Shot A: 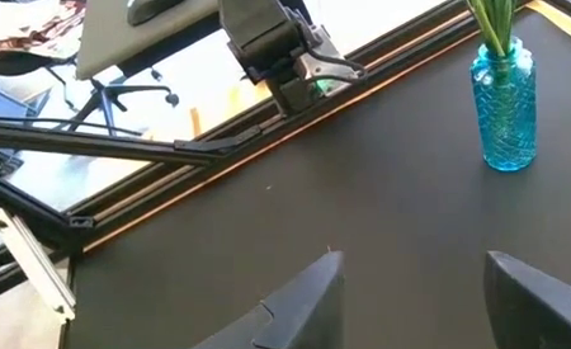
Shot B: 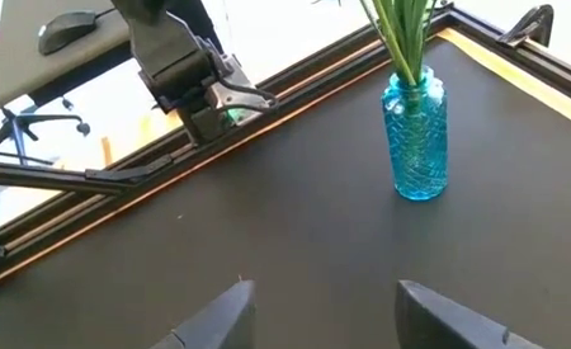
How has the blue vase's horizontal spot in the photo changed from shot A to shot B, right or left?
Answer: left
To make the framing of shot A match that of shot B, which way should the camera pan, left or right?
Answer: right
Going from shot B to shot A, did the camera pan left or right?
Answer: left
